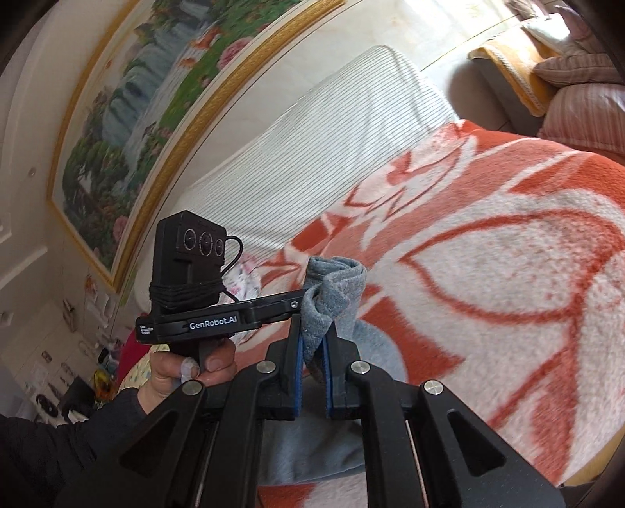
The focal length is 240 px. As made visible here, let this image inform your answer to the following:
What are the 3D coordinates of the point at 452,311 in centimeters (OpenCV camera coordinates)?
(16.4, 6.1, 23.9)

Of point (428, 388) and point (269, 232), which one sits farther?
point (269, 232)

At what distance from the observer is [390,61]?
0.511 m

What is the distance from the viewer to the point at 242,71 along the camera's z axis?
27.50 inches

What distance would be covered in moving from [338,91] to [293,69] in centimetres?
30.3

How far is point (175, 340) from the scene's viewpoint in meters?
0.141

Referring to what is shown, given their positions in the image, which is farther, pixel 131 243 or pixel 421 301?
pixel 131 243

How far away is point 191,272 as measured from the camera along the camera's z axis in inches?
6.97

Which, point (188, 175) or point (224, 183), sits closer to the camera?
point (224, 183)

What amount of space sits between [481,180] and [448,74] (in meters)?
0.710

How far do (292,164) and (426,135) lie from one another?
403 millimetres

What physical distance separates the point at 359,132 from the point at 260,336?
2.036ft

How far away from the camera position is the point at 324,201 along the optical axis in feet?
2.256

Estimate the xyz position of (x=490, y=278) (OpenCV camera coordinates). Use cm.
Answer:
(21.0, 2.3, 22.4)

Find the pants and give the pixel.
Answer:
(332, 293)

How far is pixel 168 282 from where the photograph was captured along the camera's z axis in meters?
0.164

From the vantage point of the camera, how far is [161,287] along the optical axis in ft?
0.534

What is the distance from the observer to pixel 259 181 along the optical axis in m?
0.689
